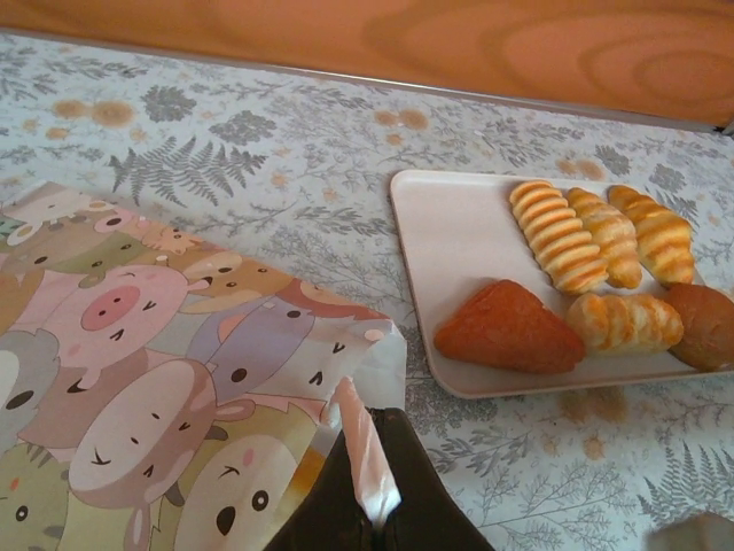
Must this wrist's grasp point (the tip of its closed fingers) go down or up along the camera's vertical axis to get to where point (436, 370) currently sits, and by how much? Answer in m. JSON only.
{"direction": "down", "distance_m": 0.051}

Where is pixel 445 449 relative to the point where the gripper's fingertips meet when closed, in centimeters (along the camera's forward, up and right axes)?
(27.3, -11.1, 6.3)

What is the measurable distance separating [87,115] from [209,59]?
171mm

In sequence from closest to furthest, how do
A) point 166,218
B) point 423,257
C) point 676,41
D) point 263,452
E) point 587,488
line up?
1. point 263,452
2. point 587,488
3. point 166,218
4. point 423,257
5. point 676,41

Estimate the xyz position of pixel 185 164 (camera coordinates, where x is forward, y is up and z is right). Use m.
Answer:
(0.463, 0.114, -0.190)

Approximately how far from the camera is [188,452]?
0.515 feet

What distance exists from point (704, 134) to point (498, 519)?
761 millimetres

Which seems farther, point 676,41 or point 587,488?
point 676,41

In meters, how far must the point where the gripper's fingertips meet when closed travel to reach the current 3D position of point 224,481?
0.080

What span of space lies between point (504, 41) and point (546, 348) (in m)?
0.460

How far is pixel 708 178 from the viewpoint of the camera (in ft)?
2.253

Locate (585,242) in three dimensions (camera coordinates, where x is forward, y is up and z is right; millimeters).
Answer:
(479, 34, 234)

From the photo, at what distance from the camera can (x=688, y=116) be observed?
2.593 feet

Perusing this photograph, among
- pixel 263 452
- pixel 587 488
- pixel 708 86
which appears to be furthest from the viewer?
pixel 708 86

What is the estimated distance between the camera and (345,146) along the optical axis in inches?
21.07

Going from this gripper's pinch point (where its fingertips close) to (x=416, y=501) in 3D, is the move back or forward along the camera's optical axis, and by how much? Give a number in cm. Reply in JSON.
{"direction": "back", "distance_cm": 3.7}

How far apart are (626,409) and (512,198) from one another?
0.255 m

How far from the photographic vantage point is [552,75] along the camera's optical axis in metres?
0.686

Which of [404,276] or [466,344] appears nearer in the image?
[466,344]

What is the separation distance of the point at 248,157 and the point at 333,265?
0.161m

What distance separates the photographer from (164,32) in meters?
0.561

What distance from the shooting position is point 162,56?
0.544 m

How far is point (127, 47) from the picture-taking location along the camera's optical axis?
543 mm

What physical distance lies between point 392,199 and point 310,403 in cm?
36.0

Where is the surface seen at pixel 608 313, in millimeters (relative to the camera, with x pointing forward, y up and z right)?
(429, -38, 232)

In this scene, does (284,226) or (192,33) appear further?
(192,33)

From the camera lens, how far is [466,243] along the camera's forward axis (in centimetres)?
49.3
